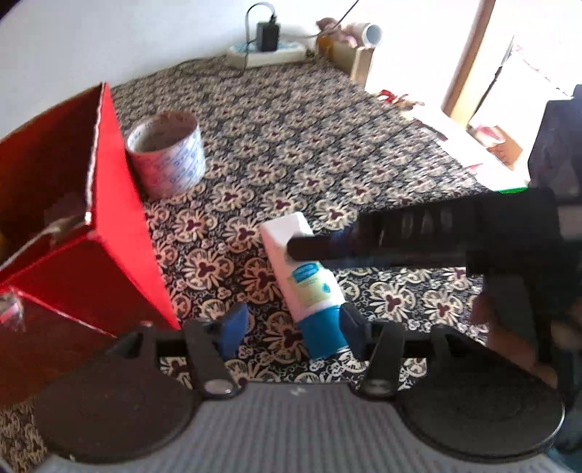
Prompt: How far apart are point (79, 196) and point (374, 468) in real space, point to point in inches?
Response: 12.3 inches

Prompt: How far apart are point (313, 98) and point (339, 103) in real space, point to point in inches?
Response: 1.7 inches

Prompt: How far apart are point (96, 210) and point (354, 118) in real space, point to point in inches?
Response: 15.1 inches

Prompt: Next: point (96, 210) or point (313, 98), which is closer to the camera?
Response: Point (96, 210)

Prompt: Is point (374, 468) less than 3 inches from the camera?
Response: Yes

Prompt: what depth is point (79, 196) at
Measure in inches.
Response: 8.3 inches

